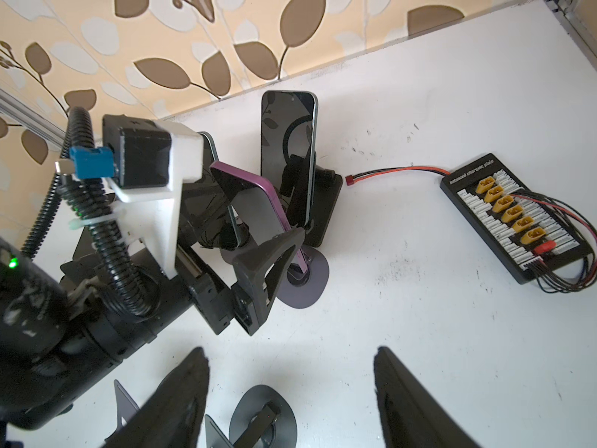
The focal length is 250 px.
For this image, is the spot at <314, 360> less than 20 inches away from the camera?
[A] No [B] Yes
B
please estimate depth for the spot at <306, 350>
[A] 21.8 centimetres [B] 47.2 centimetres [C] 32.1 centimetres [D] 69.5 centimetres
C
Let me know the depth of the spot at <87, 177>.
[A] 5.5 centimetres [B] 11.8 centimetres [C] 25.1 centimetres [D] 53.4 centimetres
B
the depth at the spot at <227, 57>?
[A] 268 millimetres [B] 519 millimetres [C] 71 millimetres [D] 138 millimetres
B
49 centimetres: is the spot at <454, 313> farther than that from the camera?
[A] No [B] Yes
A
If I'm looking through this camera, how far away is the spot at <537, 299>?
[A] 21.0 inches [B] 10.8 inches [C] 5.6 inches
B
